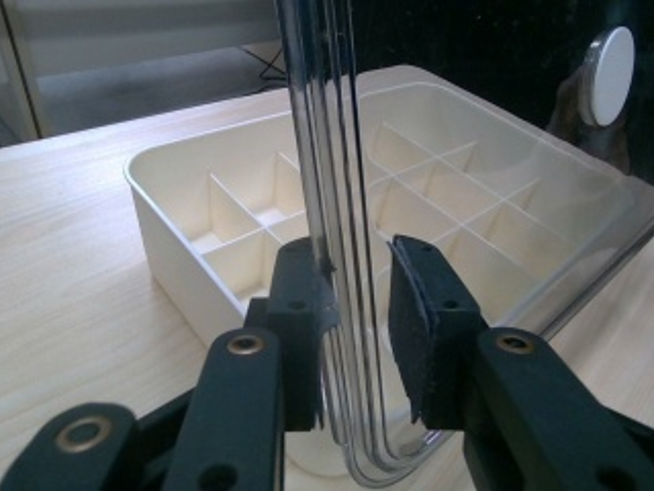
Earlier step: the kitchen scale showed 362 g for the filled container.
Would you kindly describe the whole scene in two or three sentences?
A cream-coloured box divided into square compartments sits on a light wood-grain surface. In front of it, two black gripper fingers are on either side of the edge of a clear, see-through item. A round white object is visible against a dark background at the upper right.
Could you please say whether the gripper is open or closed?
Partly closed, with a gap between the fingers
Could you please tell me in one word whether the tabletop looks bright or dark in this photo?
Bright
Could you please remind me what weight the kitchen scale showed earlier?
362 g
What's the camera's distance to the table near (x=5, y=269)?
about 10.4 inches
